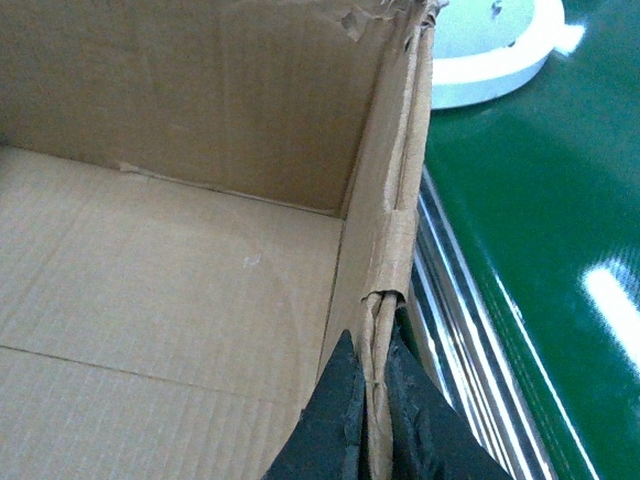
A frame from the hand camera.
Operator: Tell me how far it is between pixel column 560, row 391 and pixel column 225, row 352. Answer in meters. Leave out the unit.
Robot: 0.240
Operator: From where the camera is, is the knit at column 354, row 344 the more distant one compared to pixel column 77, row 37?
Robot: not in this picture
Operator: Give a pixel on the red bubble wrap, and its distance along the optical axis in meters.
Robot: not visible
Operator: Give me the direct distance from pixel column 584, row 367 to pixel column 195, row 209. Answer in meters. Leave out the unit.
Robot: 0.314
